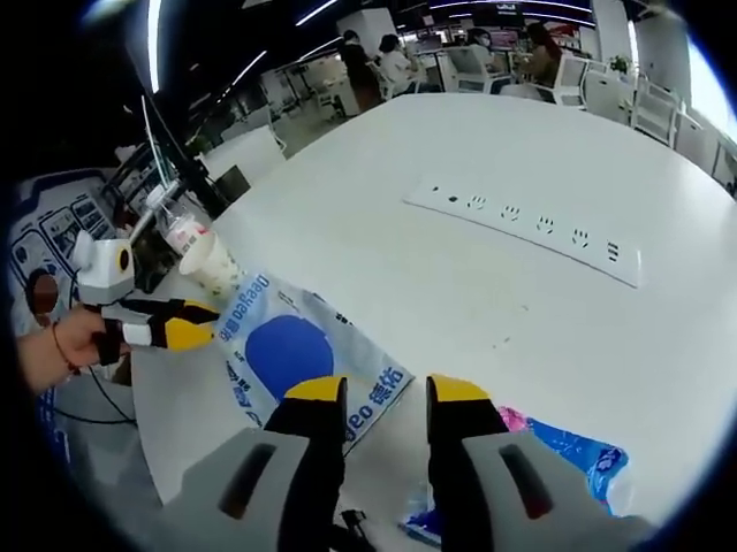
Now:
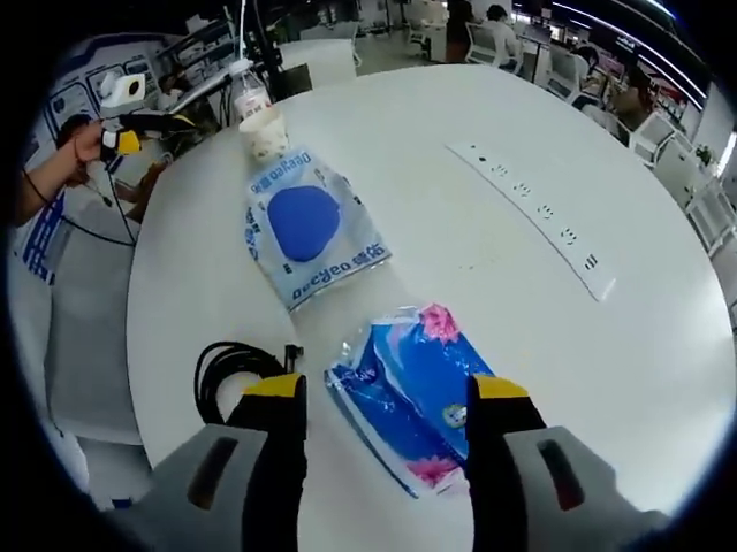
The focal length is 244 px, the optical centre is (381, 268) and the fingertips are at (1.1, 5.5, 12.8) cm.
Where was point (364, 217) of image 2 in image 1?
[359, 338]
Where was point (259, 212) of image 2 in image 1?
[239, 364]
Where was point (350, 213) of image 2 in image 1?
[340, 337]
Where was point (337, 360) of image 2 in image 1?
[409, 513]
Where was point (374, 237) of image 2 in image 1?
[382, 360]
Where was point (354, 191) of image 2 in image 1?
[332, 307]
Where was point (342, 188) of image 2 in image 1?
[317, 307]
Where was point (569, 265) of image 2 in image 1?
[594, 268]
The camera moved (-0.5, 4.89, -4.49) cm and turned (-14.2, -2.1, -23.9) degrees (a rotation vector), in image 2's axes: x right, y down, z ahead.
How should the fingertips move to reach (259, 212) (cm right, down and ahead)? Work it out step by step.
Match in image 1: (239, 364)
Lens distortion: too large to triangulate
Depth by eye: about 26.0 cm
Right of the camera: about -14.6 cm
Down from the camera: about -6.7 cm
Offset = (right, down, depth) - fingertips = (-14.6, -6.7, 26.0) - (1.1, 5.5, 12.8) = (-15.7, -12.2, 13.2) cm
If I closed now, would that point be between the fingertips? no
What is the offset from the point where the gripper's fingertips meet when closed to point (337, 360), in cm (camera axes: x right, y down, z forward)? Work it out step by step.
Match in image 1: (409, 513)
Lens distortion: too large to triangulate
Depth by eye: about 16.6 cm
Right of the camera: about -3.1 cm
Down from the camera: about 6.7 cm
Offset = (right, down, depth) - fingertips = (-3.1, 6.7, 16.6) - (1.1, 5.5, 12.8) = (-4.2, 1.2, 3.8) cm
If I closed now, would that point be between the fingertips? no
